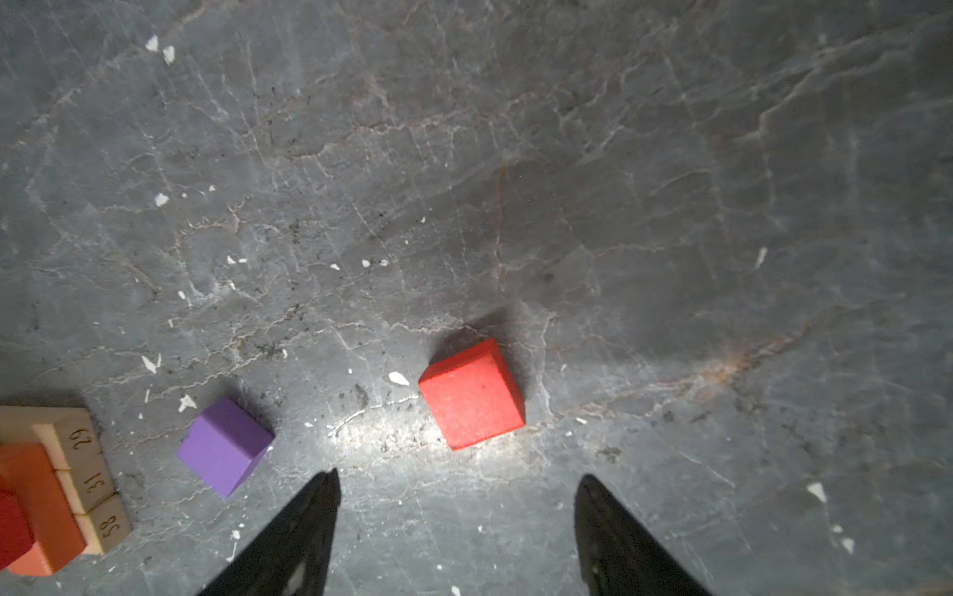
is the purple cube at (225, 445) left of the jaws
yep
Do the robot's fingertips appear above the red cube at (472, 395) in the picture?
nope
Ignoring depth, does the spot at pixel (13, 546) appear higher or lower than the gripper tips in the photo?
lower
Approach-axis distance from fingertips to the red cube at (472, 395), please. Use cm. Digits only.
3.0
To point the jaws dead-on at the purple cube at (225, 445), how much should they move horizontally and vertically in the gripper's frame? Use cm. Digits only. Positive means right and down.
-9.9, 3.0
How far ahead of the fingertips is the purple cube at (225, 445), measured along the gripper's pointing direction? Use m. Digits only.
0.041
